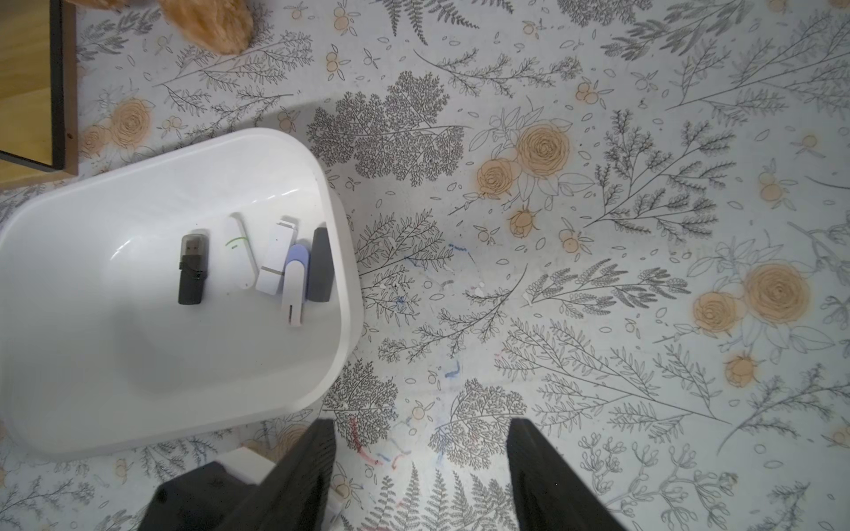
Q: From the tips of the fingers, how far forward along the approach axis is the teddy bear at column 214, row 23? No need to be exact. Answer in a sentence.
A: The teddy bear at column 214, row 23 lies ahead of the gripper tips, along the gripper axis, by 22 cm.
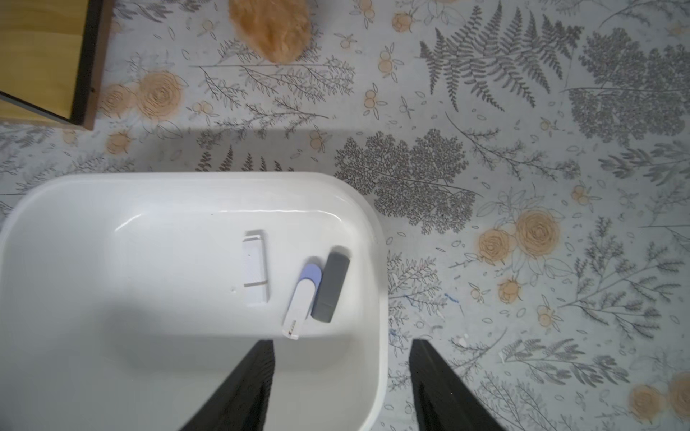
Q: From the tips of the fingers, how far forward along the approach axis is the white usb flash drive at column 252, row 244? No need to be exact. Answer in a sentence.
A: The white usb flash drive at column 252, row 244 lies ahead of the gripper tips, along the gripper axis, by 11 cm.
